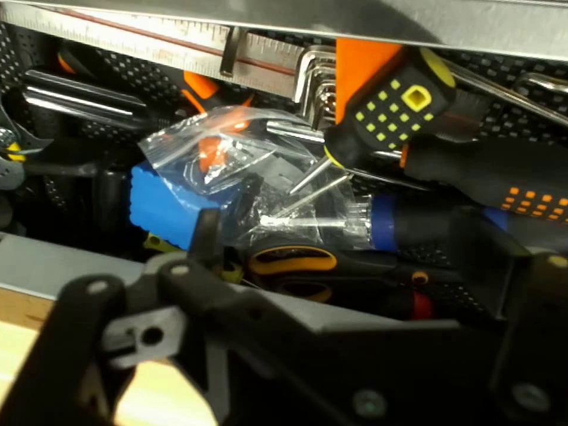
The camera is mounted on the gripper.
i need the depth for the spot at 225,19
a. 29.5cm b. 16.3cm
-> b
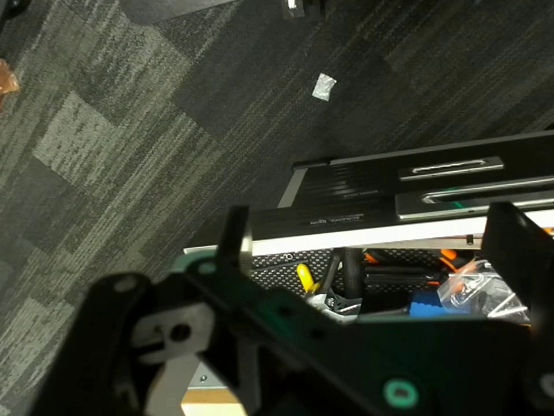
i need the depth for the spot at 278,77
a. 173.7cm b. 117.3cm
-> b
